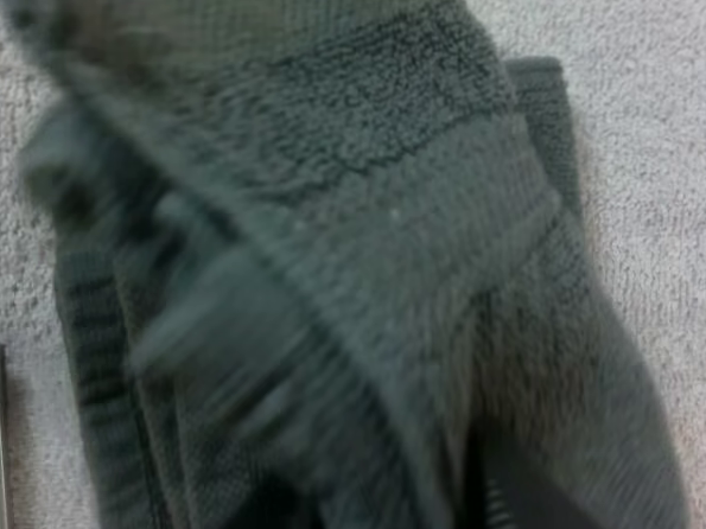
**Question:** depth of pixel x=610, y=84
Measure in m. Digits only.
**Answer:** 0.214

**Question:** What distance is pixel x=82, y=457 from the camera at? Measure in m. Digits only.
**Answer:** 0.209

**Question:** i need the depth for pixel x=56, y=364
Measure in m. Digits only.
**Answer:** 0.207

